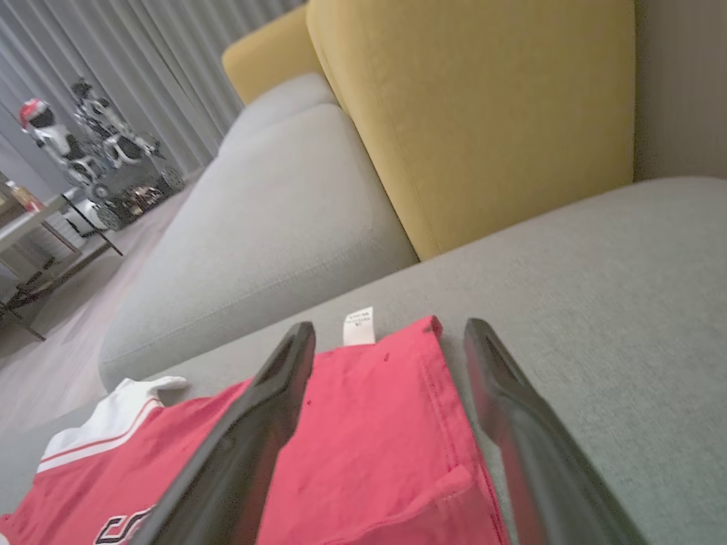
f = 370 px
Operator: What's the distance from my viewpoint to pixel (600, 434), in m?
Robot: Approx. 0.182 m.
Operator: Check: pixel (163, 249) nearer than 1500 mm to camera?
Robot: Yep.
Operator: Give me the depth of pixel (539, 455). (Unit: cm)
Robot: Approx. 6.2 cm.
